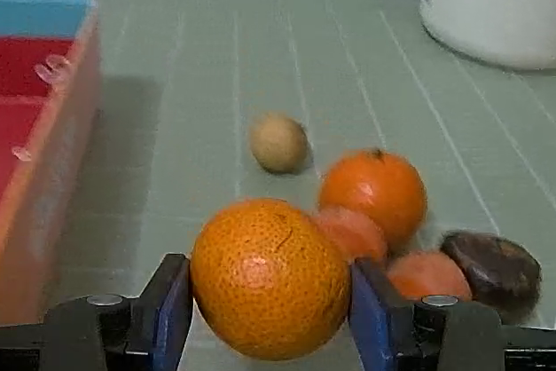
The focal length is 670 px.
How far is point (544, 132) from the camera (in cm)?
36.4
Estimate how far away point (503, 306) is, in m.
0.213
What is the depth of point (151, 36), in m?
0.440
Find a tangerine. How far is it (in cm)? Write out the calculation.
Location: (372, 182)
Edge pixels: (332, 165), (423, 217)
Size in pixels = sqrt((423 - 332)^2 + (217 - 165)^2) = 105 px
Physical size ≈ 4.0 cm
Depth = focal length * physical size / size in pixels = 670 * 4.0 / 105 = 25.5 cm
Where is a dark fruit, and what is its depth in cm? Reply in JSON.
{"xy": [501, 270], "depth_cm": 21.7}
